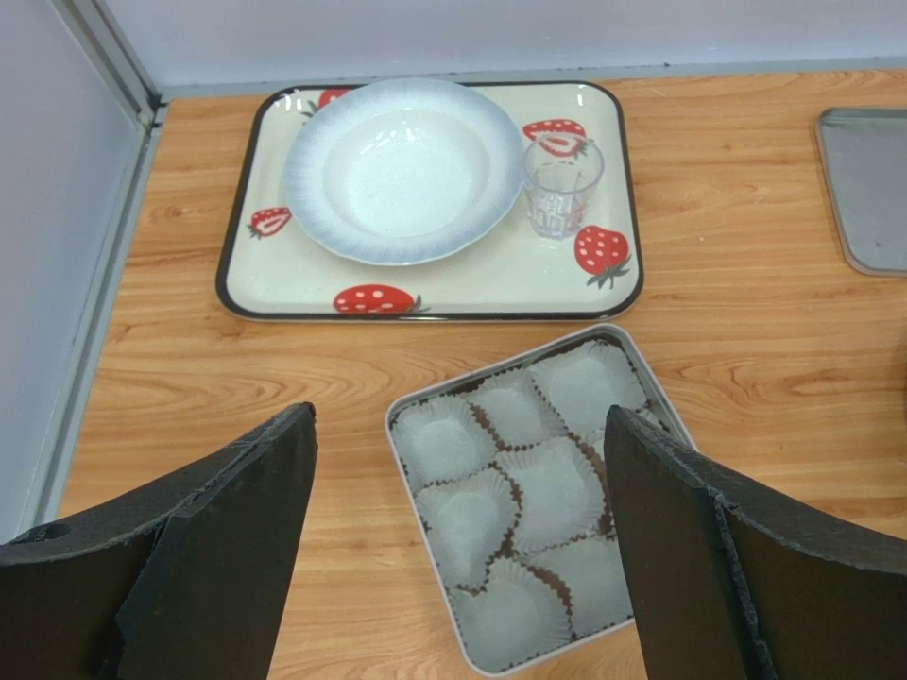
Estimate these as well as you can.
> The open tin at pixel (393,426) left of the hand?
Yes.
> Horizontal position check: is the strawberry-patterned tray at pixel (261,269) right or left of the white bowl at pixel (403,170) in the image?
left
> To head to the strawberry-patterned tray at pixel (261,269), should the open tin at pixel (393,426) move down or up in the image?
up
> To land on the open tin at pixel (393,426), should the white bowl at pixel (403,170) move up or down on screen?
down
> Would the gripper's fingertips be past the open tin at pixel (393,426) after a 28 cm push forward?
Yes.
